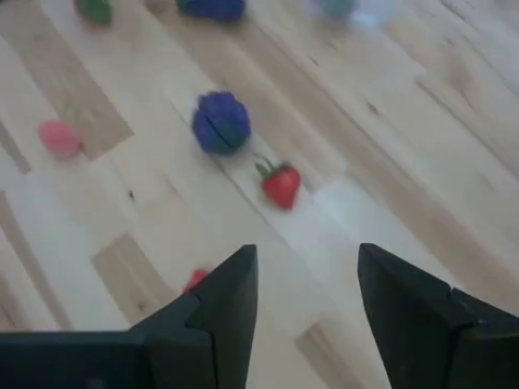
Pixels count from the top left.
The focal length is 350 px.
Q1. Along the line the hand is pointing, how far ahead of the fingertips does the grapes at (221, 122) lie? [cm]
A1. I'd say 18.4cm.

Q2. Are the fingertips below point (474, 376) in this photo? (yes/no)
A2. No.

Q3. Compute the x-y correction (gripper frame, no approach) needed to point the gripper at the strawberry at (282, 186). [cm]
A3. Shift 0.6cm left and 3.5cm down.

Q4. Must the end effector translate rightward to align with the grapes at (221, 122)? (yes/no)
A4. no

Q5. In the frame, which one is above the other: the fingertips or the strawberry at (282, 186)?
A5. In the frame, the strawberry at (282, 186) is above the fingertips.

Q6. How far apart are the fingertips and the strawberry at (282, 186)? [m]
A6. 0.174m, roughly.

